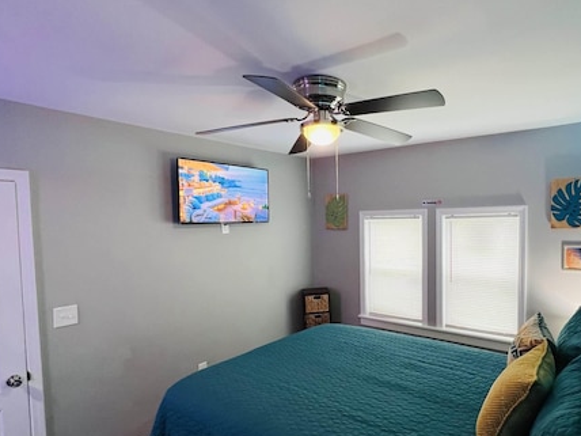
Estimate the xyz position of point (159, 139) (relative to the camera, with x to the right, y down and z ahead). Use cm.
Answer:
(-103, -63, 321)

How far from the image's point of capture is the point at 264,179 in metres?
3.90

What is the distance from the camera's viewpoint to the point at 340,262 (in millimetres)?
4260

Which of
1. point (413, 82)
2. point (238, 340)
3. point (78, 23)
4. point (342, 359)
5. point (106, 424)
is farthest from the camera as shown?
point (238, 340)

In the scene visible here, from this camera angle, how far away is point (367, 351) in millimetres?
2505

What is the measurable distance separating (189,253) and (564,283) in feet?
10.5

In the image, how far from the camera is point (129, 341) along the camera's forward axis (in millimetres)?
2990

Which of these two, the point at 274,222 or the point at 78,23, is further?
the point at 274,222

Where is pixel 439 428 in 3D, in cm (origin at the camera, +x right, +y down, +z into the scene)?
(65, 93, 149)

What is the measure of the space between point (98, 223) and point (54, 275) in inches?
17.2

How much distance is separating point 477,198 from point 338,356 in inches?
76.2

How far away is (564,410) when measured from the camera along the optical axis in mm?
1016

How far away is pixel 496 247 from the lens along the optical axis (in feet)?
10.2

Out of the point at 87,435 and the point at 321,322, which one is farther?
the point at 321,322

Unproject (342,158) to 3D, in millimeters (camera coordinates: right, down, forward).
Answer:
(618, -670, 4170)

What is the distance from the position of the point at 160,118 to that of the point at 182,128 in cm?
28

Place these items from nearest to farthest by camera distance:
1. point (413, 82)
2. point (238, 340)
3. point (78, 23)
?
point (78, 23)
point (413, 82)
point (238, 340)

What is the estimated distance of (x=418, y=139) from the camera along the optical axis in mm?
3362

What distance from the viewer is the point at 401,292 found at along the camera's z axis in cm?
380

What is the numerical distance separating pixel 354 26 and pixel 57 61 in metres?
1.41

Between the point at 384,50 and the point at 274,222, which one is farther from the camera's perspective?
the point at 274,222

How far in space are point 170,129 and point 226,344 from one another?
6.62 feet

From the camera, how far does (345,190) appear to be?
418 cm
